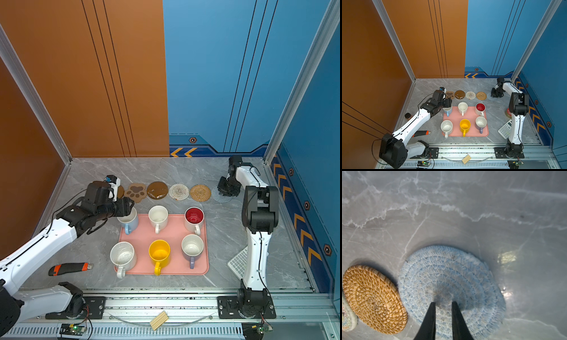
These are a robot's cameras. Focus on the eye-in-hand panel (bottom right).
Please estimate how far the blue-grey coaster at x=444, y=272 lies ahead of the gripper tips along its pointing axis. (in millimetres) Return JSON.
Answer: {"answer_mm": 14}
